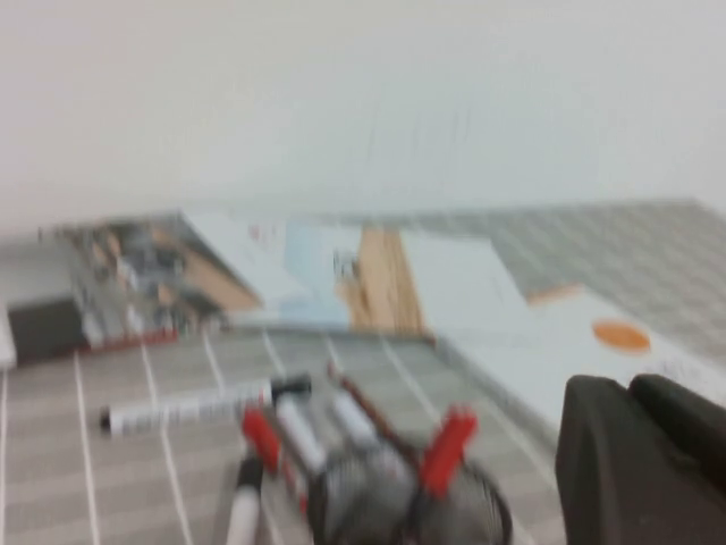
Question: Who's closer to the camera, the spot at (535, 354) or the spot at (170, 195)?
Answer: The spot at (535, 354) and the spot at (170, 195) differ in depth, and the closer of them is the spot at (535, 354).

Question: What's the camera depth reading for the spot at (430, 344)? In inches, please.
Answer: The distance from the camera to the spot at (430, 344) is 23.2 inches.

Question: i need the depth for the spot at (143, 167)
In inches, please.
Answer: The distance from the camera to the spot at (143, 167) is 27.4 inches.

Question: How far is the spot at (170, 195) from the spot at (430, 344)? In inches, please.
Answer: A straight line from the spot at (170, 195) to the spot at (430, 344) would be 12.8 inches long.

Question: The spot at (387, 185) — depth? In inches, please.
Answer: The z-distance from the camera to the spot at (387, 185) is 31.9 inches.

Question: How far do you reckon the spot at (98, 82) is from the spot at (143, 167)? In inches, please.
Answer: The segment joining the spot at (98, 82) and the spot at (143, 167) has a length of 3.6 inches.

